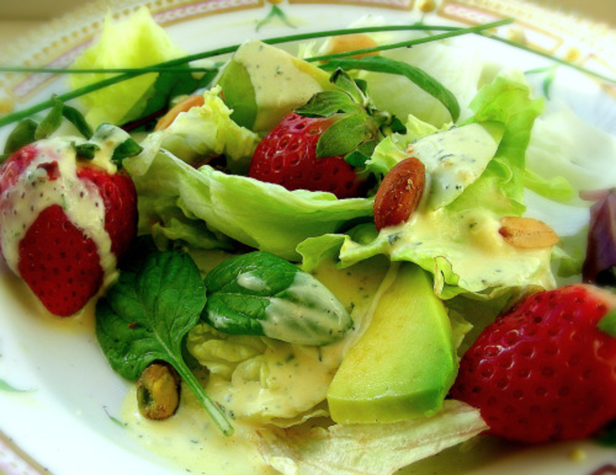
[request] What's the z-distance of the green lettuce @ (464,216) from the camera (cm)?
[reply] 27.4
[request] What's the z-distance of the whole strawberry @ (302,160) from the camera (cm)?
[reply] 28.9
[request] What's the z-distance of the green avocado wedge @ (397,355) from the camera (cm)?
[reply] 24.8
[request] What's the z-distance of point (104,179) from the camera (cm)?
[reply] 28.5
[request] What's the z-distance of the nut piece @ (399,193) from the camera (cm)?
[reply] 26.5
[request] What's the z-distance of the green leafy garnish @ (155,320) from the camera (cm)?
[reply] 27.7
